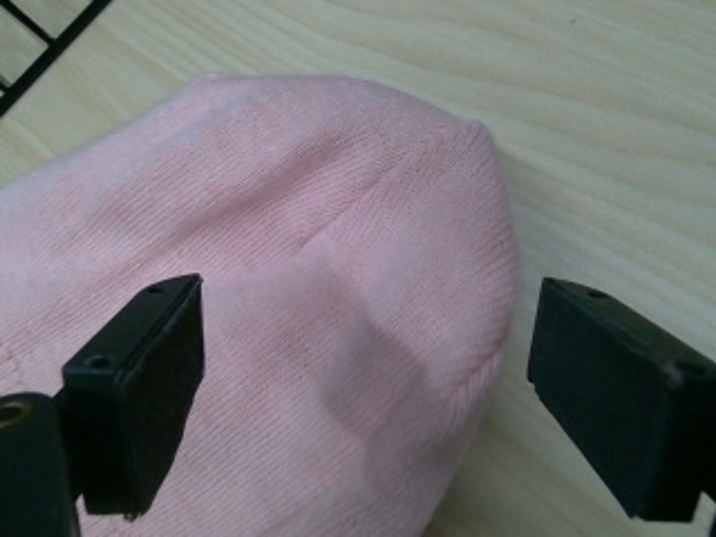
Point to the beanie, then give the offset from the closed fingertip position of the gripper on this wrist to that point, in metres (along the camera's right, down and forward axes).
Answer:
(271, 278), offset (-0.026, -0.003, 0.035)

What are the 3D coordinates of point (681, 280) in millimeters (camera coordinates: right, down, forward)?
(96, 4, 152)

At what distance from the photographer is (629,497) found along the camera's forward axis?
0.07 metres

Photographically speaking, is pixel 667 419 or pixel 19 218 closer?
pixel 667 419

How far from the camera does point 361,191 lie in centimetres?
14.7

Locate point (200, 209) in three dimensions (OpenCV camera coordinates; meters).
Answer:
(-0.050, -0.019, 0.150)

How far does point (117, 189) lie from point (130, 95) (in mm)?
85

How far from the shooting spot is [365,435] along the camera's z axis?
0.421 ft

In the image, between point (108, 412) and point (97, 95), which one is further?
point (97, 95)

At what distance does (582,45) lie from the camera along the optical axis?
18.2cm

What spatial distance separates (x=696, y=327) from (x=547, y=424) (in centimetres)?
5.1

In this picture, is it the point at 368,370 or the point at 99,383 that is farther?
the point at 368,370

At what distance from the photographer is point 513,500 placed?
142mm

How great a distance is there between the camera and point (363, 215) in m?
0.15

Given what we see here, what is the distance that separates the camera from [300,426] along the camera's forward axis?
13.2 centimetres

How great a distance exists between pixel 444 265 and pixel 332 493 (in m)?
0.07

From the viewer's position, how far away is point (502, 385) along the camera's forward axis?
15.1 centimetres
